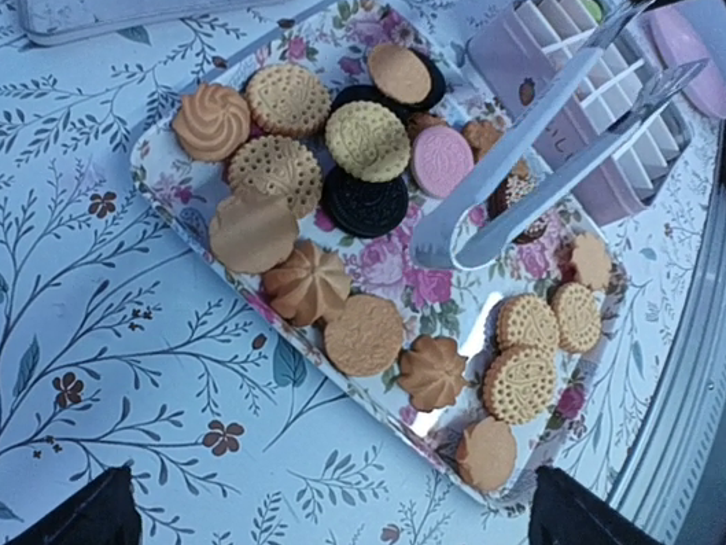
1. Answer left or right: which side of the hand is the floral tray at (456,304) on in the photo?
right
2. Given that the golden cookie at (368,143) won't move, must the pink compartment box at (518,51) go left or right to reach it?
left
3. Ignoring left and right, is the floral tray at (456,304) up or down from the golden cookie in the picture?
down
